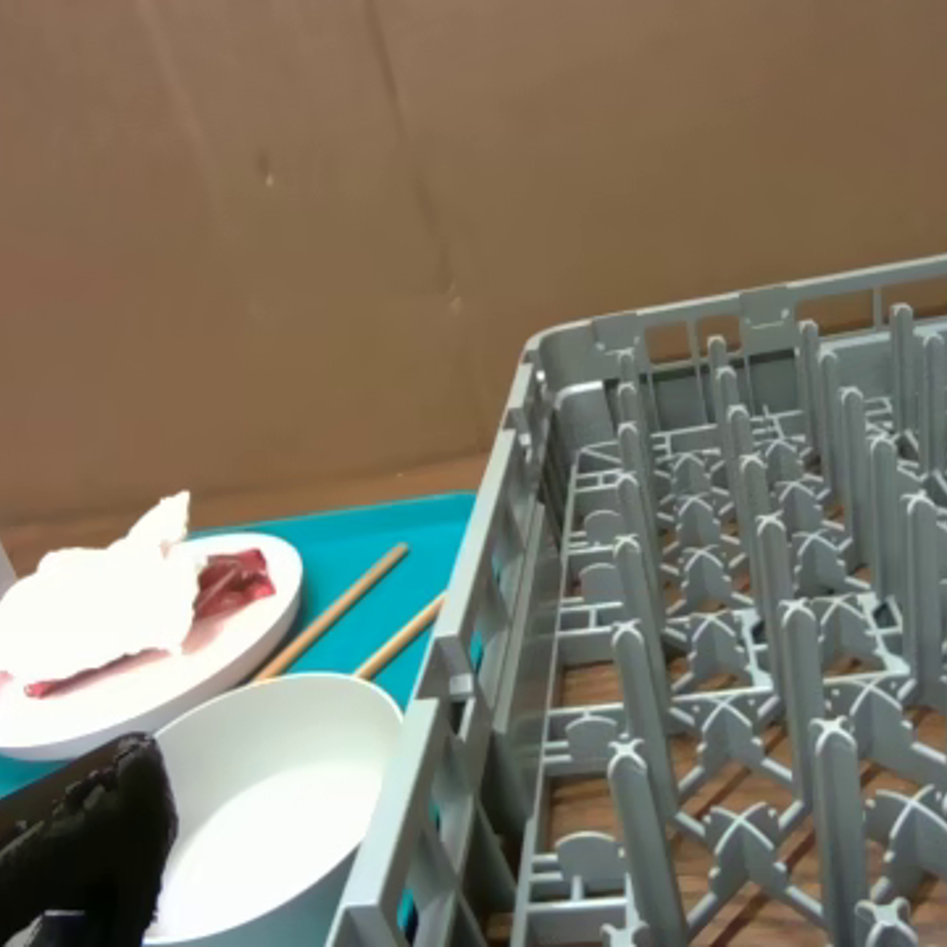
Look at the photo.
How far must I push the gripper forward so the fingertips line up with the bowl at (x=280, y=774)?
7.8 in.

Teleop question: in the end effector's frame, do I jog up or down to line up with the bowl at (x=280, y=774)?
Down.

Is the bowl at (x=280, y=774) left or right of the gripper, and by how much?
4.9 in left.

